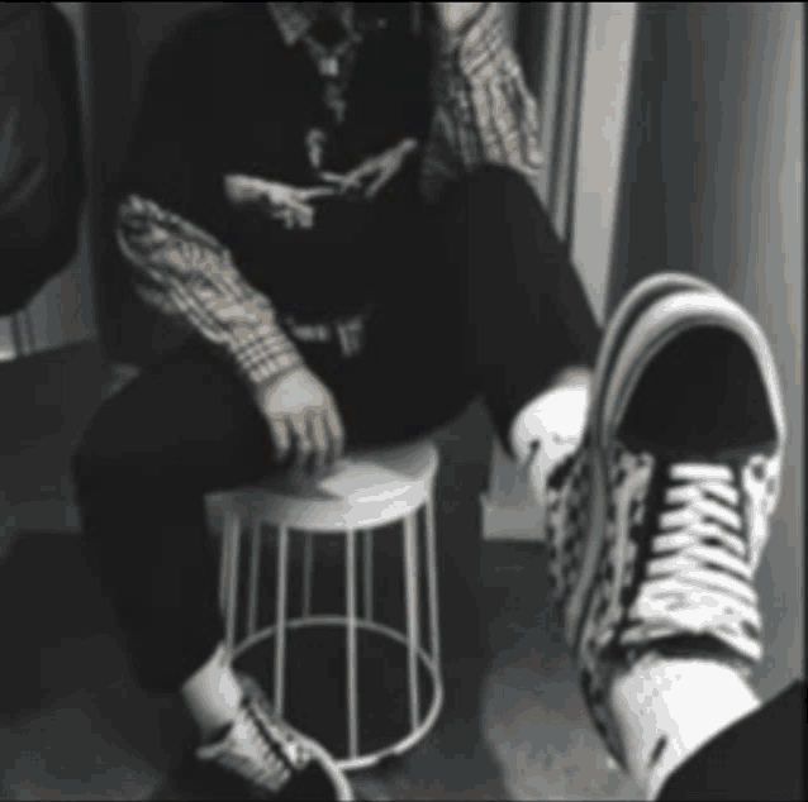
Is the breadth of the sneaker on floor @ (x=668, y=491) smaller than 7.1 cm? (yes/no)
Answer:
No
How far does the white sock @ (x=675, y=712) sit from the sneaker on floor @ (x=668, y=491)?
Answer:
About 13.4 cm.
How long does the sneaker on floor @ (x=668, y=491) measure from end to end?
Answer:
Somewhere around 27.0 cm.
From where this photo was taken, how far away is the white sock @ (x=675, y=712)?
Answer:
Roughly 90.5 cm from the viewpoint.
